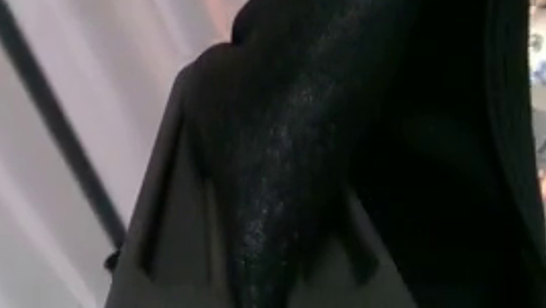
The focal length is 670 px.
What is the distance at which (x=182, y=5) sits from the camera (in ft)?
3.81

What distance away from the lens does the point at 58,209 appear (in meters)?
1.30

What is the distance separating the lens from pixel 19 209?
1.26m

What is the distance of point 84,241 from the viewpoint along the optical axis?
1.37 m

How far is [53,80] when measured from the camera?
113.7 cm

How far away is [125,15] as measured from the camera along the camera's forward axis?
1.13 m

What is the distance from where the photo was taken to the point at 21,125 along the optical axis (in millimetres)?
1163

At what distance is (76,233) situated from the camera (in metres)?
1.35

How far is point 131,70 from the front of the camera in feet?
3.91

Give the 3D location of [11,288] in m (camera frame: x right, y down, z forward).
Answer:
(-0.557, 0.288, 1.358)

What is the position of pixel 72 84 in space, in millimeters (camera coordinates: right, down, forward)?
(-366, -125, 1158)
